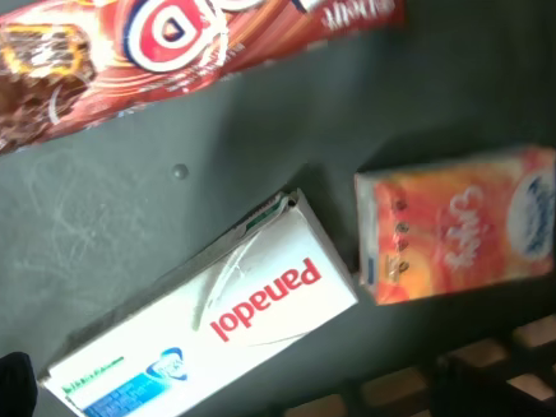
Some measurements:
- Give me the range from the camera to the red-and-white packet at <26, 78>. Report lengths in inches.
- I'd say 5.5 in.
